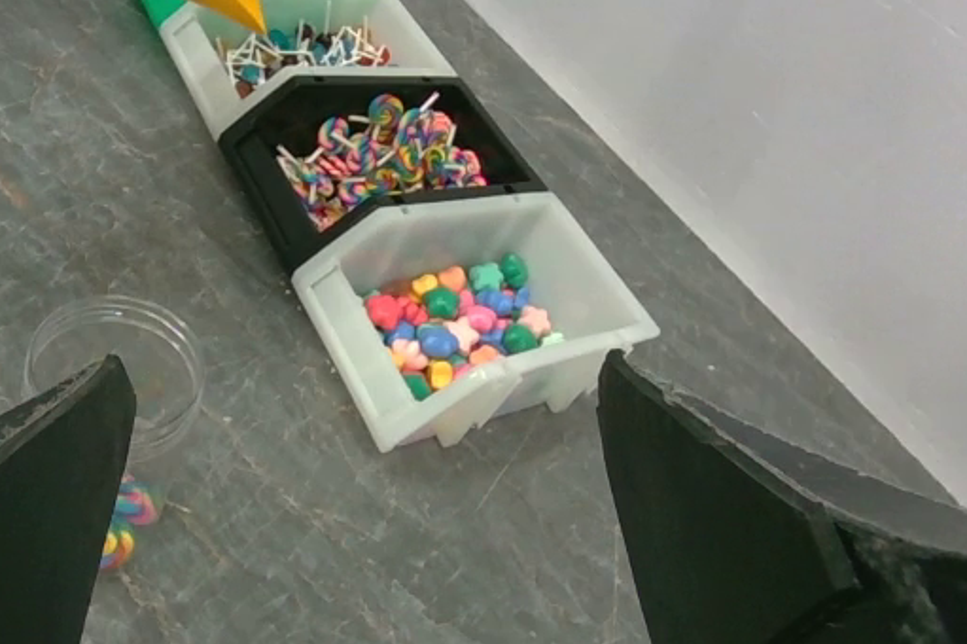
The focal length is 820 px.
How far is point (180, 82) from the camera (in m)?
0.608
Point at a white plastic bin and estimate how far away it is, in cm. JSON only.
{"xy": [407, 241], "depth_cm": 48.9}
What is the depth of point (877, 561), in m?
0.068
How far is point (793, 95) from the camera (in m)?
0.673
